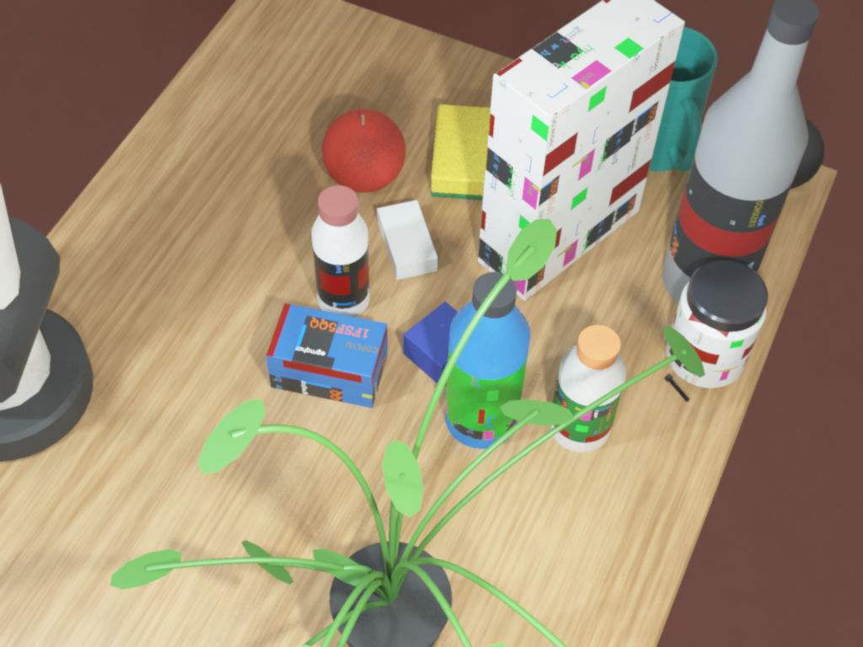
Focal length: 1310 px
the box at column 328, row 355 grasp width (inches) ... 3.5
camera-to-box at column 328, row 355 distance (inches) ... 39.5
true width of the block at column 407, row 240 (inches) ... 1.5
camera-to-bottle at column 486, row 365 distance (inches) ... 36.1
